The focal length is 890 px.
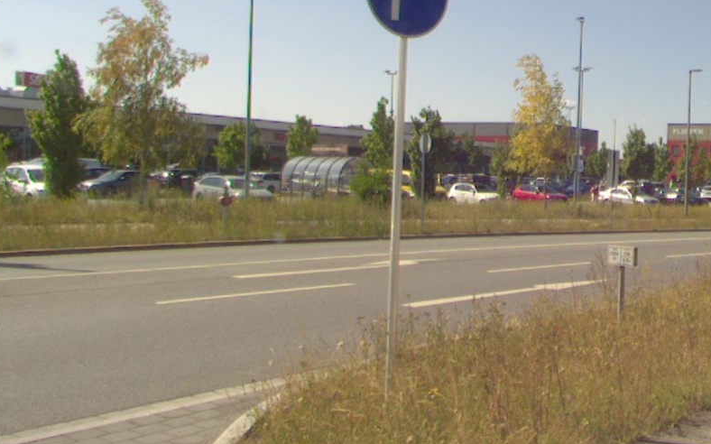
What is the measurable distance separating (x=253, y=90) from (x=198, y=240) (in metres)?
17.8

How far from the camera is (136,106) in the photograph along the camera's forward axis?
88.4 feet

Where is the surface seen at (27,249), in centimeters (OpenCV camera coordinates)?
(-568, 44, 1754)

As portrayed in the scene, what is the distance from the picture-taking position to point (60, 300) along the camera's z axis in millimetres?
11248

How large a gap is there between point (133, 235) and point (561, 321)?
43.0 feet

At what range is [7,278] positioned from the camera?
13.2 meters

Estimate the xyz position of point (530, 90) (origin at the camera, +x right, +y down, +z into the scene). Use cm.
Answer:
(781, -569, 3911)

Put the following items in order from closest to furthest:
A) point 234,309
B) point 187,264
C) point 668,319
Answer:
point 668,319 → point 234,309 → point 187,264

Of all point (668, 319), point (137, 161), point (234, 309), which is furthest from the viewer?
point (137, 161)

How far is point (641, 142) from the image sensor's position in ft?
165

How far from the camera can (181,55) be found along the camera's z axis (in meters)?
27.5

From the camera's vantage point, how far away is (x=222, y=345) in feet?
28.7

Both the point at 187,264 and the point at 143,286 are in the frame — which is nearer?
the point at 143,286

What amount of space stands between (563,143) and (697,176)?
62.5 feet

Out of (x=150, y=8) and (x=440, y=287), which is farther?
(x=150, y=8)

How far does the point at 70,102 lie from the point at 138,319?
78.2ft

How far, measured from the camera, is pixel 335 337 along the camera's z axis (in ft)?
29.5

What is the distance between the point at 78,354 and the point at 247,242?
12.4 m

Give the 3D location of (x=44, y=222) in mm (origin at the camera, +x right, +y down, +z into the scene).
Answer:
(-6236, -27, 20233)

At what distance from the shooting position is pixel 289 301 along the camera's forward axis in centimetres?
1127

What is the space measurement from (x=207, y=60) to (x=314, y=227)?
708 centimetres

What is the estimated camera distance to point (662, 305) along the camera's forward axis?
913cm

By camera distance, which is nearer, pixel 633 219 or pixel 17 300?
pixel 17 300
